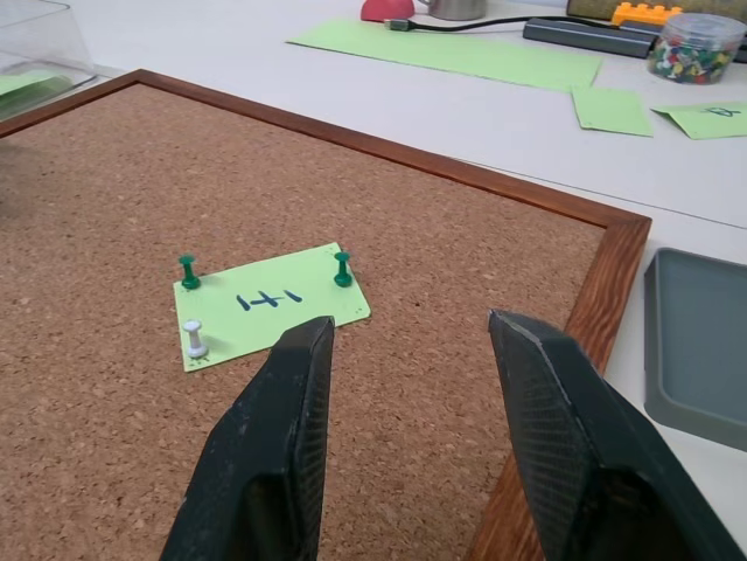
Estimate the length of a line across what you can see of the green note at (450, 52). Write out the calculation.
Physical span ≈ 29.5 cm
Opposite edges: (309, 30), (594, 76)
Apparent span = √((594 - 309)² + (76 - 30)²) = 289 px
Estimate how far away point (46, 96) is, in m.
0.365
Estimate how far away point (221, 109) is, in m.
0.324
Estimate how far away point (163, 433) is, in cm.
15.1
